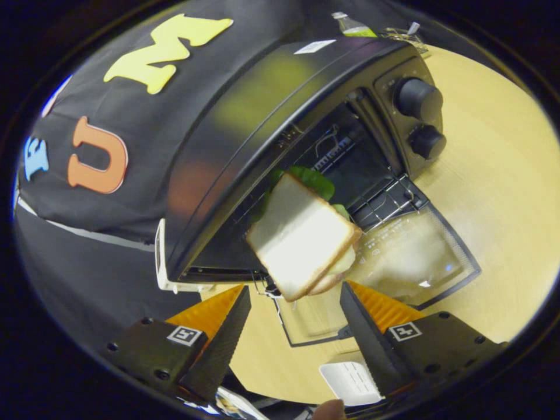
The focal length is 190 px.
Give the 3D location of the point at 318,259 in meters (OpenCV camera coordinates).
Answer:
(0.031, 0.046, 0.147)

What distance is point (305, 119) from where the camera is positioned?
8.0cm

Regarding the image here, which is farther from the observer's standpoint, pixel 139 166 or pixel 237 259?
pixel 139 166

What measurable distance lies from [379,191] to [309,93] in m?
0.161

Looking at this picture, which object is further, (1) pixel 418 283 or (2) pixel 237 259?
(2) pixel 237 259

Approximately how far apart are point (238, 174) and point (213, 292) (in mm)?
436

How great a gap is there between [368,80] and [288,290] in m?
0.194

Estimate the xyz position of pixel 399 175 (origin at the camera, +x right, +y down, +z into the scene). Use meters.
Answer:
(0.131, -0.044, 0.174)

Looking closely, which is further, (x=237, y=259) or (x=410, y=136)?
(x=237, y=259)

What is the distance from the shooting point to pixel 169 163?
0.542 metres

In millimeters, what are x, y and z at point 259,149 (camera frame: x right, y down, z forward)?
(-10, -35, 89)

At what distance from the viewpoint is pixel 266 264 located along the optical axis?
183mm

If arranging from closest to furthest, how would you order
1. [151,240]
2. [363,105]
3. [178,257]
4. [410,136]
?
[363,105], [410,136], [178,257], [151,240]

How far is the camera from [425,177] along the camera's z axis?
0.615 ft

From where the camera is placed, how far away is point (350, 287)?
125mm

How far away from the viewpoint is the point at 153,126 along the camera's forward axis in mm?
432

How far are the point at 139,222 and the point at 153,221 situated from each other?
73mm

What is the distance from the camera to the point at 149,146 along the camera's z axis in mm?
470

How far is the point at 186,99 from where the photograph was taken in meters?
0.413

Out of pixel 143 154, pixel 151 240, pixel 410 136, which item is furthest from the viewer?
pixel 151 240

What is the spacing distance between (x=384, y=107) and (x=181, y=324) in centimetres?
19.2

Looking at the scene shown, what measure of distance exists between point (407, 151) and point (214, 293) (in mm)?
494

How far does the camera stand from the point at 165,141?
0.485m
